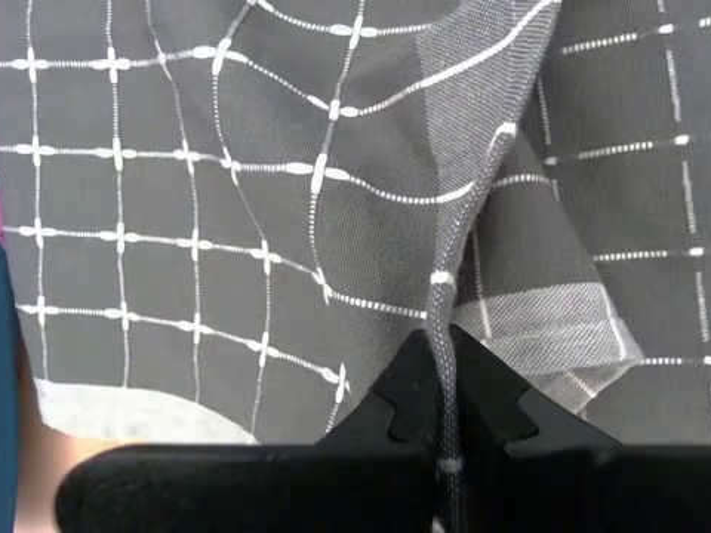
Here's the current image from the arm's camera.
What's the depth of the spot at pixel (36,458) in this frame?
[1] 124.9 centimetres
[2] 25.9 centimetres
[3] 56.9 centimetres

2

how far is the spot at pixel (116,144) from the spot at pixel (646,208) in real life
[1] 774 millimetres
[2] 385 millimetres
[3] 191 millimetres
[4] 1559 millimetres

3

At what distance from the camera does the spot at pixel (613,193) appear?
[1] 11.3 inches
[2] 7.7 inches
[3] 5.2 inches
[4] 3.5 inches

3

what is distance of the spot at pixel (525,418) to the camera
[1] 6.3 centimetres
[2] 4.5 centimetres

1

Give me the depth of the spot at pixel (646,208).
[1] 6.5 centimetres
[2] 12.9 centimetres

2

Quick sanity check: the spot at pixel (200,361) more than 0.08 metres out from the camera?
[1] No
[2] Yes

2

